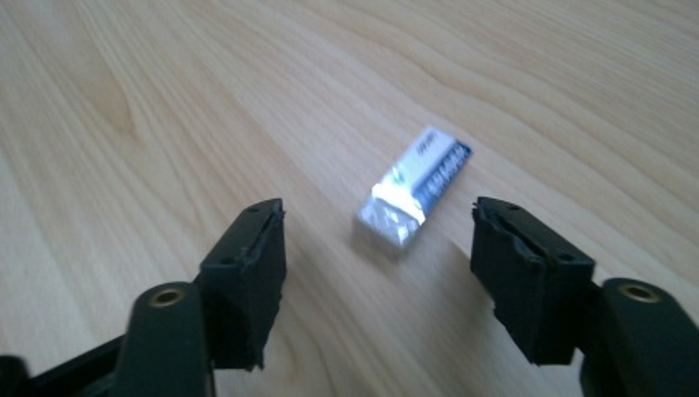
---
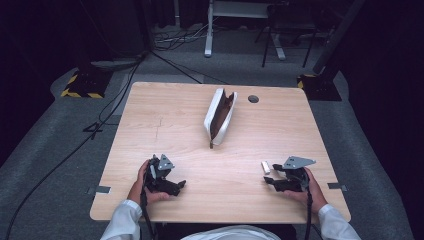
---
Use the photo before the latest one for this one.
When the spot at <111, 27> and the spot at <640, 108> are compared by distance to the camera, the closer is the spot at <640, 108>.
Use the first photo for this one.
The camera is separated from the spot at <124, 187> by 12.1 cm.
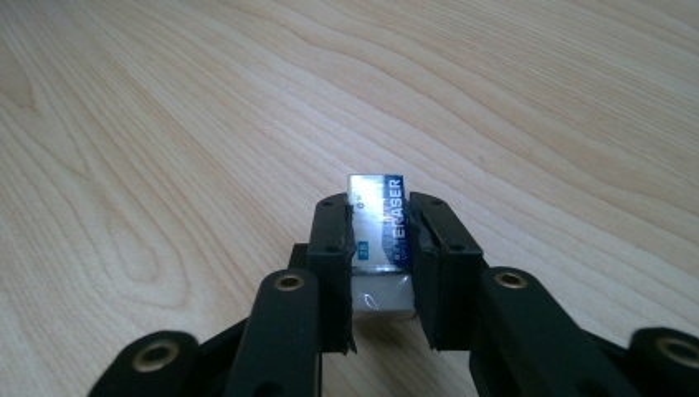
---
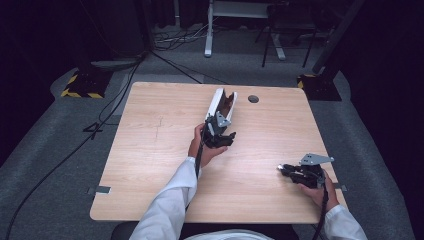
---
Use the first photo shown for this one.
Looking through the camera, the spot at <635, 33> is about 16.3 cm away.
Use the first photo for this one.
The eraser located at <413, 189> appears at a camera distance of 10.8 cm.
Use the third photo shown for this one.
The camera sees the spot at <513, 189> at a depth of 12.4 cm.
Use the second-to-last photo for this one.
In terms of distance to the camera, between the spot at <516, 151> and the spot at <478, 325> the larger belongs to the spot at <516, 151>.
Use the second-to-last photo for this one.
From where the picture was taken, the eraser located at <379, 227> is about 8.8 cm away.
